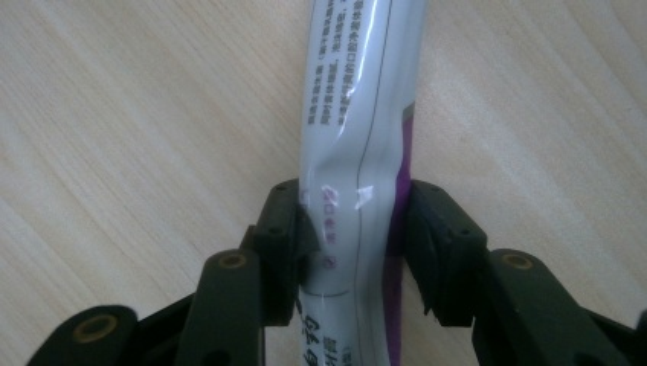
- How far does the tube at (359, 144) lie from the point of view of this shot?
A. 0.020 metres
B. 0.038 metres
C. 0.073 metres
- C
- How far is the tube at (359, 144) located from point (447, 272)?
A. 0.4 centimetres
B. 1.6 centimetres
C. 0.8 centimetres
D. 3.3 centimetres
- D
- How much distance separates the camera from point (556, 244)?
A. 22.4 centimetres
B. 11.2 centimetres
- B
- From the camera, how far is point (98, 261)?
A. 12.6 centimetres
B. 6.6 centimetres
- A
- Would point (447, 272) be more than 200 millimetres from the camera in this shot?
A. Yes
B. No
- B
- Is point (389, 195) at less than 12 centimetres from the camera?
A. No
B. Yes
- B
